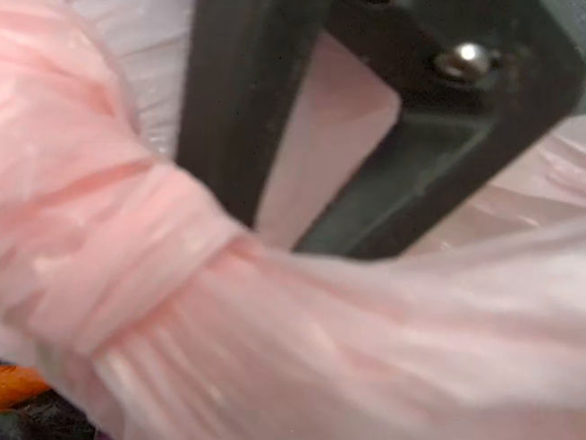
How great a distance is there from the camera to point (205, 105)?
0.075m

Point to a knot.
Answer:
(109, 277)

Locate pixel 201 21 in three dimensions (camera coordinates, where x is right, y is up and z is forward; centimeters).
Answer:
(-1.2, 2.4, 7.6)

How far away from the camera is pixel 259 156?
78 mm

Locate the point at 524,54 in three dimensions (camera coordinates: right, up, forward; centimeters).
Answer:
(3.1, 2.2, 9.4)

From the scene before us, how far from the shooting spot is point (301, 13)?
73 millimetres

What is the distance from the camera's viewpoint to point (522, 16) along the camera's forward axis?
0.091 m

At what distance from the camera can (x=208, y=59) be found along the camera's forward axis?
0.075 meters

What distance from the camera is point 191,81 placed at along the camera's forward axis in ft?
0.252

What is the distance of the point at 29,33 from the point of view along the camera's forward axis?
6.9cm

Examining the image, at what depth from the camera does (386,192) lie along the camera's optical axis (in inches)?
3.87
